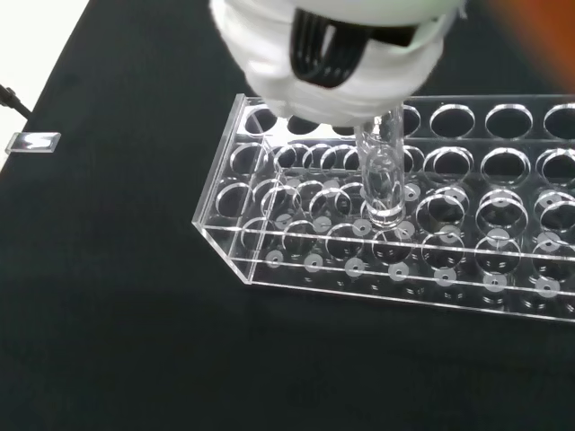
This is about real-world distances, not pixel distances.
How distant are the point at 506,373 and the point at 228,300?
0.151 m

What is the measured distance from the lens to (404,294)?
0.953 ft

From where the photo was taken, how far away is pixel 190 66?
1.399ft

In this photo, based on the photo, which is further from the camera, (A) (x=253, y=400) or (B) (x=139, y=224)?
(B) (x=139, y=224)

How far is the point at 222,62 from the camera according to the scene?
41.9 centimetres

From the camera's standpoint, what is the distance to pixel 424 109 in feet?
0.867

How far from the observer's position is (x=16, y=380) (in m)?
0.330

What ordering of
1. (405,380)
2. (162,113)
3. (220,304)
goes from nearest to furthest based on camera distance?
(405,380) < (220,304) < (162,113)

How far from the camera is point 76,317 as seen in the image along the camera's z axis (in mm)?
340

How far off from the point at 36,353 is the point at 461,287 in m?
0.251

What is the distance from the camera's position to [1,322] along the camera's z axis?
354mm

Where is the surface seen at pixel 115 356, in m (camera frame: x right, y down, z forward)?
(-0.101, 0.081, 0.319)

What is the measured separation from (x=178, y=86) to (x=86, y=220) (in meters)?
0.122

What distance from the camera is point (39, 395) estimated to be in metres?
0.321

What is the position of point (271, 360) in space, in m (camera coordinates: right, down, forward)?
(-0.010, 0.077, 0.293)

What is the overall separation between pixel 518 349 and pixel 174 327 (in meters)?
0.184

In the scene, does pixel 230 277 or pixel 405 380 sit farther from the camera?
pixel 230 277

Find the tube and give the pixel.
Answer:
(379,174)
